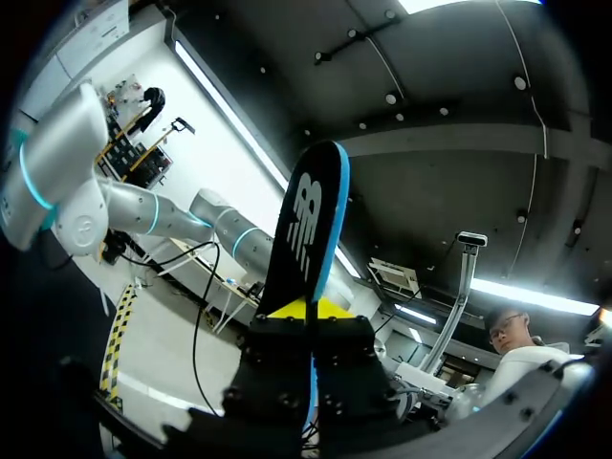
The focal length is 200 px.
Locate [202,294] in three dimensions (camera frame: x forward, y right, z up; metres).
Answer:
(2.851, -1.851, -1.189)

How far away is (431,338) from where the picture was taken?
5220 millimetres

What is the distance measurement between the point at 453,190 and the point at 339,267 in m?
2.853

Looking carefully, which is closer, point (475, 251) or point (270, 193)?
point (475, 251)

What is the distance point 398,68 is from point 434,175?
4.414 feet

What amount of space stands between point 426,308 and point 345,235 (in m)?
2.808

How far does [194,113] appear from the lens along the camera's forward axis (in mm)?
2365

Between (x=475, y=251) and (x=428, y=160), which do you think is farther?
(x=428, y=160)

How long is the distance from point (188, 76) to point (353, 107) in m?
2.694

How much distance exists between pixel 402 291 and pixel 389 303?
0.794 metres

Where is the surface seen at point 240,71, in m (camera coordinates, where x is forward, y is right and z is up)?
(2.281, -1.108, 2.320)

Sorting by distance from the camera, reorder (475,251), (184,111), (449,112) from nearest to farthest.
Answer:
(475,251), (449,112), (184,111)

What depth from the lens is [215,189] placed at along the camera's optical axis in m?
2.759

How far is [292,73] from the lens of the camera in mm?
2206

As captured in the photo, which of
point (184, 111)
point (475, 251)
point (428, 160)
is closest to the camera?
point (475, 251)

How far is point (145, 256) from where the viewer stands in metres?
2.201

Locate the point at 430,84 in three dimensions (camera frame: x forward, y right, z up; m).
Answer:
(1.294, 1.090, 1.282)

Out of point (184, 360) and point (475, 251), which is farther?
point (184, 360)

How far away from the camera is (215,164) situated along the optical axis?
106.51 inches

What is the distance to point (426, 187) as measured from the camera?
235.0cm

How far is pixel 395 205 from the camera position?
2996mm

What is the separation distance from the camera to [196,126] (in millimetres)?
2425

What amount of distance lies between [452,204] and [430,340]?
5892mm
